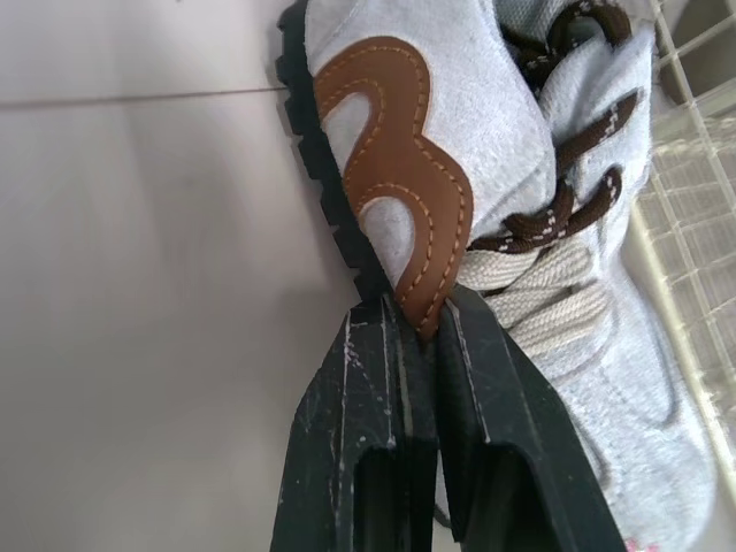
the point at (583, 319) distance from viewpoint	0.107 meters
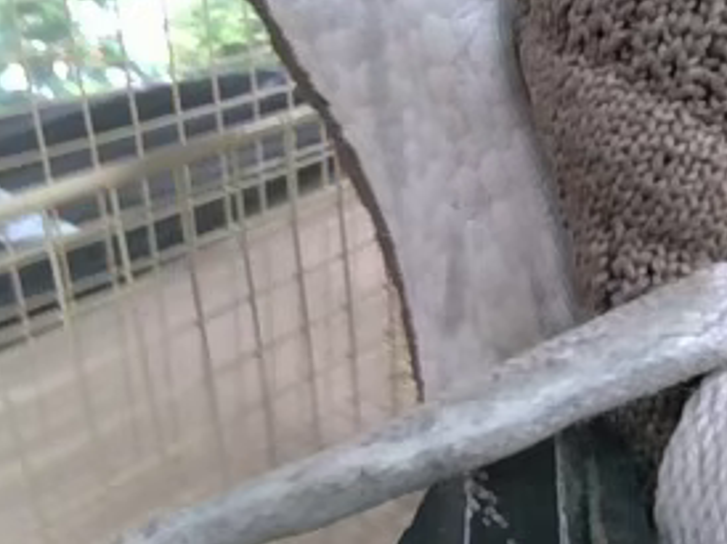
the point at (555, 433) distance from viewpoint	0.070 meters
